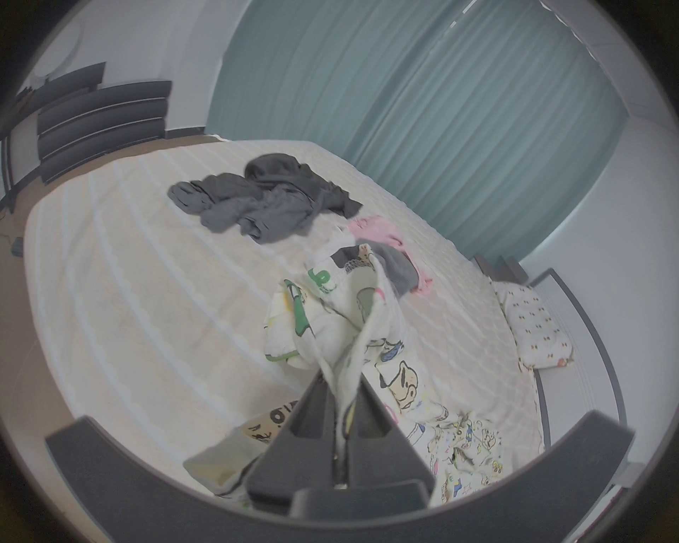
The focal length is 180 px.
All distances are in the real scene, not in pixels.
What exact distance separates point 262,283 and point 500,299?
1.347 m

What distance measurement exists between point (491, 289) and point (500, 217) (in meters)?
0.646

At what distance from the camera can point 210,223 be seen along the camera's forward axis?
0.283 metres

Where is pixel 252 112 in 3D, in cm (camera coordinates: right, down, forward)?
(-75.8, -140.0, 120.3)

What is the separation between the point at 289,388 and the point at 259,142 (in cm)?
91.8

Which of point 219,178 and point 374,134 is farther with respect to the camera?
point 374,134

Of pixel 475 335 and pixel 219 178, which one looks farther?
pixel 475 335

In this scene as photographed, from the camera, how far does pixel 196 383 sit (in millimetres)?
155

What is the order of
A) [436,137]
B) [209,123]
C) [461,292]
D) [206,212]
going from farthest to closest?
1. [209,123]
2. [436,137]
3. [461,292]
4. [206,212]

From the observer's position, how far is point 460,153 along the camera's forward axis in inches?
39.65

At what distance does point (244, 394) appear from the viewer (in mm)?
176

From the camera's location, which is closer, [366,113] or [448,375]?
[448,375]

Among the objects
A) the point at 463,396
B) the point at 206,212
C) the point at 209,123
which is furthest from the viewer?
the point at 209,123

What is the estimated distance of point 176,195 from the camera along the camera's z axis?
27.6 centimetres

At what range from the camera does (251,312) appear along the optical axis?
246 mm

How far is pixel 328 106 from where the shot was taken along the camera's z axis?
106.7 cm

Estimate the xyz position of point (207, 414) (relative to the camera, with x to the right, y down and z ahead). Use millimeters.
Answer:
(-143, 156, 140)

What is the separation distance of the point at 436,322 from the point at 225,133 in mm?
2245

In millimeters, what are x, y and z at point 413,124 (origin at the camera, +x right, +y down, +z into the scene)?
(520, -1016, 1001)

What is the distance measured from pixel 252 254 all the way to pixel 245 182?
0.511ft

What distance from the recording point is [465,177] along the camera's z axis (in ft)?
3.582

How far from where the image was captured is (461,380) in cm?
35.0

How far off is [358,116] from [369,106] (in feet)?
0.361
